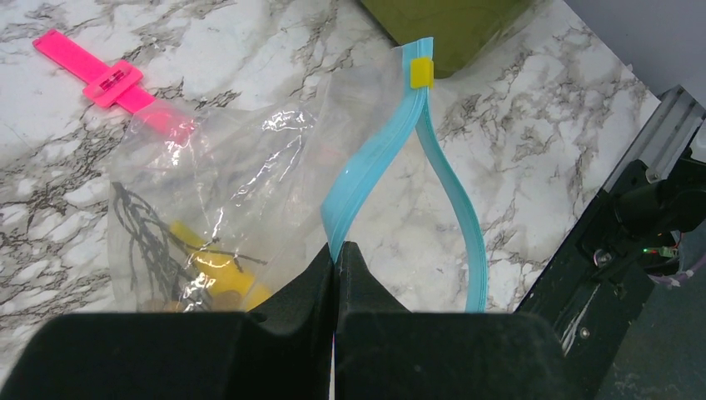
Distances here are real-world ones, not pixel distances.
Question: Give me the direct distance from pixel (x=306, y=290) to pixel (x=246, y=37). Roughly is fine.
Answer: Roughly 15 in

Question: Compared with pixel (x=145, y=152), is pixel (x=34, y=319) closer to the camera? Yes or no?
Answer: Yes

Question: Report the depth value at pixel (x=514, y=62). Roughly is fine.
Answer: Roughly 20 in

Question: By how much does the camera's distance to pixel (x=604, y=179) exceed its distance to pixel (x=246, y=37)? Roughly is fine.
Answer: Roughly 4 in

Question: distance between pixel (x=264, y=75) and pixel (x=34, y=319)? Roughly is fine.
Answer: Roughly 12 in

